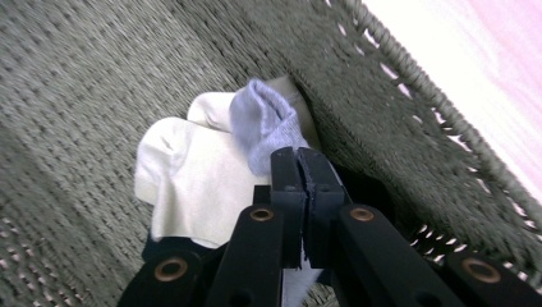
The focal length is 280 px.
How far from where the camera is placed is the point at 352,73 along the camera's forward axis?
0.149 m

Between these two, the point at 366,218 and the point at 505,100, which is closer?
the point at 366,218

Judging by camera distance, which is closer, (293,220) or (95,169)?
(293,220)

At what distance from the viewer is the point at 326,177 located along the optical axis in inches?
3.46

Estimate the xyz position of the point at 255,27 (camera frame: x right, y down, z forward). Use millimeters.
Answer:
(-13, -103, 226)

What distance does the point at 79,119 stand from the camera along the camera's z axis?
227 mm

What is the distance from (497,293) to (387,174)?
0.173 meters

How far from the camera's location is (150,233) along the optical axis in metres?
0.207

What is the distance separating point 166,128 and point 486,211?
0.211 metres

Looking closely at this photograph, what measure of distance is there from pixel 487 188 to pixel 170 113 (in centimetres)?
21.2

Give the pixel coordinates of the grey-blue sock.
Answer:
(265, 124)

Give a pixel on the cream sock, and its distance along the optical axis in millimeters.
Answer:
[193,168], 196 millimeters

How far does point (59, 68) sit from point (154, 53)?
3.13 inches

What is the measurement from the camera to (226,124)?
198 mm

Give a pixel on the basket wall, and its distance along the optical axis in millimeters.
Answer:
[385, 128], 162 millimeters

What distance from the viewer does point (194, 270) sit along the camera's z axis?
55mm

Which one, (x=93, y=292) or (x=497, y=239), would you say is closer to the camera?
(x=497, y=239)

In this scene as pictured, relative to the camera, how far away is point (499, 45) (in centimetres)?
22.9

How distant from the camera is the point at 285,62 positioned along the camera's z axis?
0.744ft

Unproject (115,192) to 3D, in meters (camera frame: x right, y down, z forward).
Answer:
(-0.127, 0.032, 0.227)
